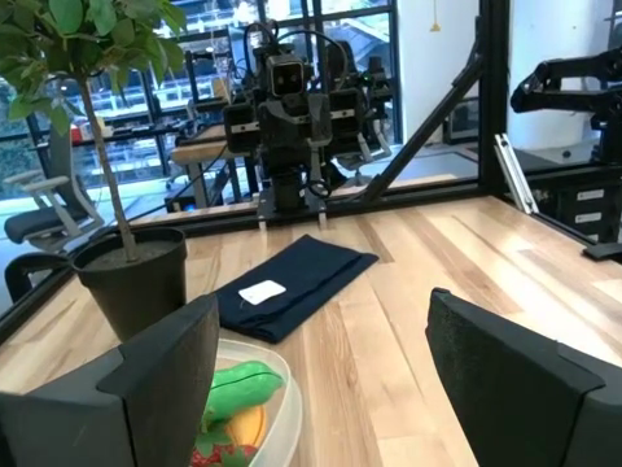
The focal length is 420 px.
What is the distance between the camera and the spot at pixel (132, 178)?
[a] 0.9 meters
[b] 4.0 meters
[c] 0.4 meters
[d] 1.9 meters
[b]
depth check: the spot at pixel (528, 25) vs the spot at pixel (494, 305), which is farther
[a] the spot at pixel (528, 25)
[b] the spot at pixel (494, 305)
[a]
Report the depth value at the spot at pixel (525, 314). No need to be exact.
0.4 meters
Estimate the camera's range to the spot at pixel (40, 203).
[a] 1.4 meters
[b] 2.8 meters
[b]
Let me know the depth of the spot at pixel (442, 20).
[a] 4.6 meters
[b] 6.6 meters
[a]
